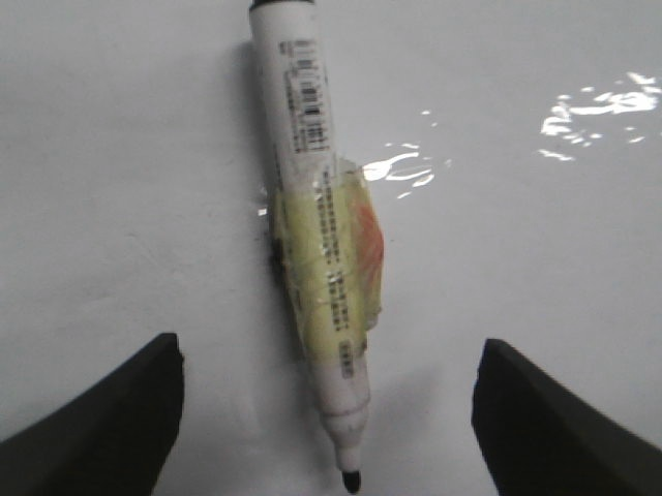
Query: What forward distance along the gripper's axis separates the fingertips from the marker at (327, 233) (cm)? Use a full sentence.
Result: The approach-axis offset between the TCP and the marker at (327, 233) is 1.6 cm.
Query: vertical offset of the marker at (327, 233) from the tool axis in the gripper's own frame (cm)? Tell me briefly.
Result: It's 2.8 cm up.
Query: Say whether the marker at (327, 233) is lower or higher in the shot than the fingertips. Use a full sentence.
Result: The marker at (327, 233) is higher in the shot.
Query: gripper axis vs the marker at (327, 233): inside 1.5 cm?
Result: no
